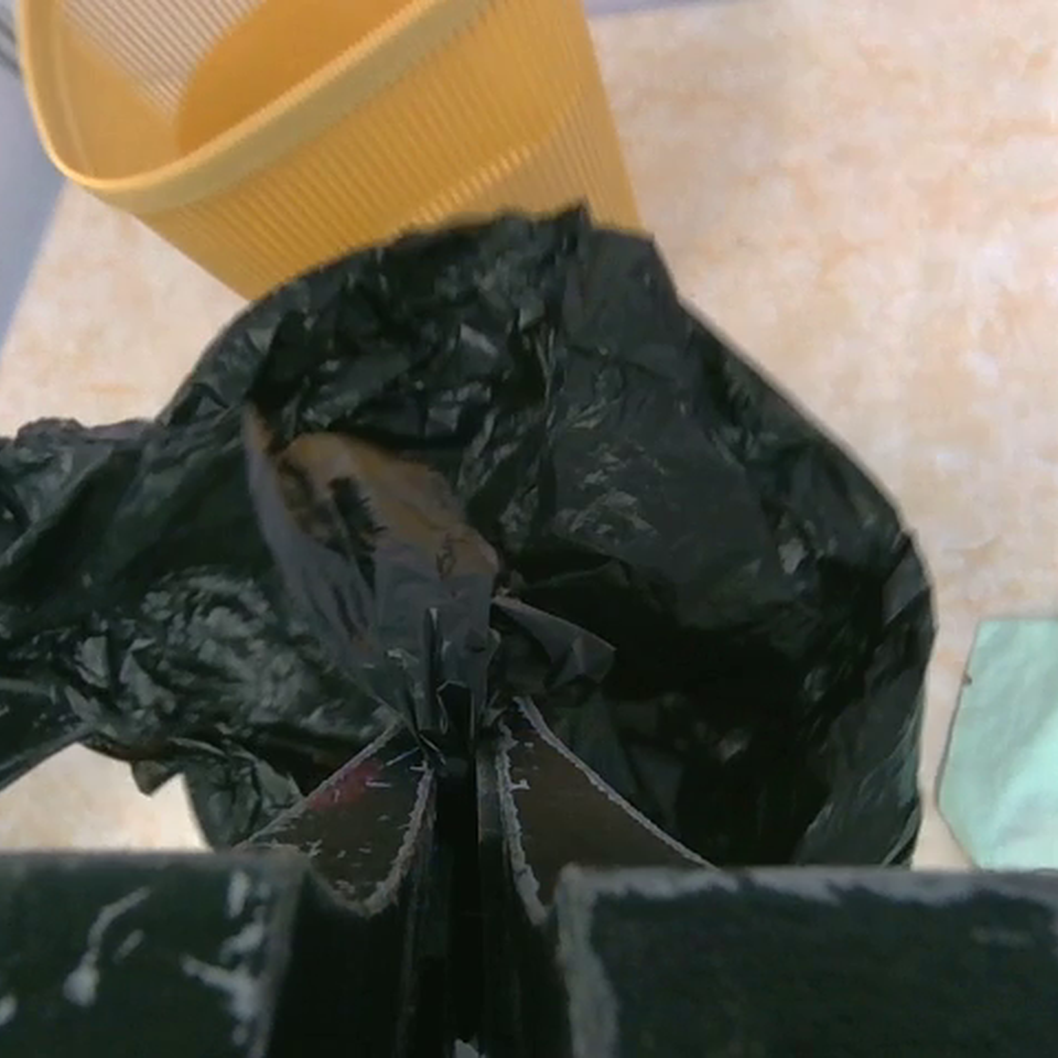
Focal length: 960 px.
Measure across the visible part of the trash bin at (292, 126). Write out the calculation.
True span ≈ 26.9 cm
Opposite edges: (47, 148), (618, 148)
Span in pixels = 618 - 47 = 571 px
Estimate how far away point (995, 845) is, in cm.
43.2
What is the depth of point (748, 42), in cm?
66.1
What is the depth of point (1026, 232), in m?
0.54
